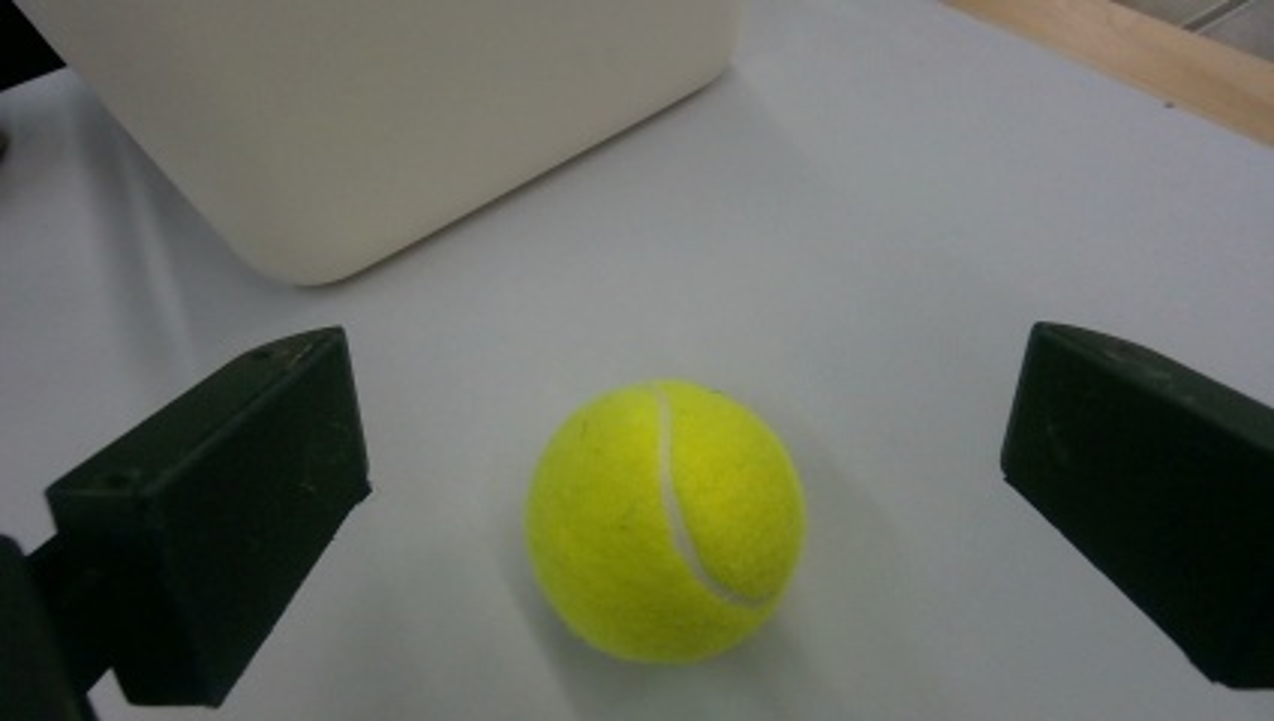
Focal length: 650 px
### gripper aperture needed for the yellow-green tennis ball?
2.4 inches

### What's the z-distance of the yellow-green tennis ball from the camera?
5.1 inches

